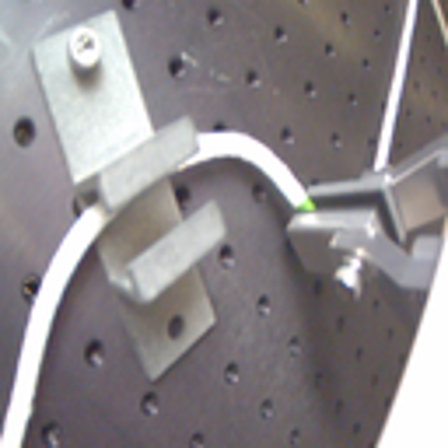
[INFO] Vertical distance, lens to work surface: 0.109 m
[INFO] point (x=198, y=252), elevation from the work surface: 0.027 m
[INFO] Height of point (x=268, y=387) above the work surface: 0.000 m
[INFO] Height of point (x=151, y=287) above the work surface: 0.028 m
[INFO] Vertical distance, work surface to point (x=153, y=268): 0.027 m
